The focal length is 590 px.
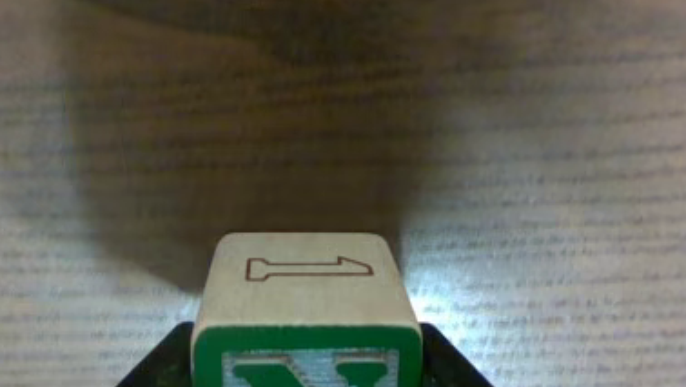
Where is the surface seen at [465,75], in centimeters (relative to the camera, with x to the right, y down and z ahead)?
(2.0, -1.9, 9.6)

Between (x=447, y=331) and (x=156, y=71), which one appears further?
(x=447, y=331)

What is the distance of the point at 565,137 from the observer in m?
0.101

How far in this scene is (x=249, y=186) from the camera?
0.326 feet

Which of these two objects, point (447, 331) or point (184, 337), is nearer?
point (184, 337)

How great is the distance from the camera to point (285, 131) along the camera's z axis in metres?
0.096

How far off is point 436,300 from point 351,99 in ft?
0.135

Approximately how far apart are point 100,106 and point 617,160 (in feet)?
0.286

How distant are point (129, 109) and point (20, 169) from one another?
0.071ft

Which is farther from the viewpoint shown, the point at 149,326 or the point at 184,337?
the point at 149,326

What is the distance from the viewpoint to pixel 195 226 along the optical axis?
101mm

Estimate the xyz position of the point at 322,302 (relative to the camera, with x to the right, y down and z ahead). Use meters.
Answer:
(-0.003, 0.014, 0.080)

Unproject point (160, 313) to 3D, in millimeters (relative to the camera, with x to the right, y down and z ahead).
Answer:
(-33, 22, 107)

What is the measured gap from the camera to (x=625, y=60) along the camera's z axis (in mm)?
97

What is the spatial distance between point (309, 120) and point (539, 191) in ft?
0.137

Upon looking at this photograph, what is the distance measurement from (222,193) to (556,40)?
0.060 m

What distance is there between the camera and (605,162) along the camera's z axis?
0.340 feet

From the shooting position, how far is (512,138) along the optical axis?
0.330ft

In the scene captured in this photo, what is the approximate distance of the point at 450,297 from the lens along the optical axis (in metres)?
0.111

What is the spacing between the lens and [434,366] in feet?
0.263

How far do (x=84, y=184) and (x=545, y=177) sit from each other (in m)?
0.078
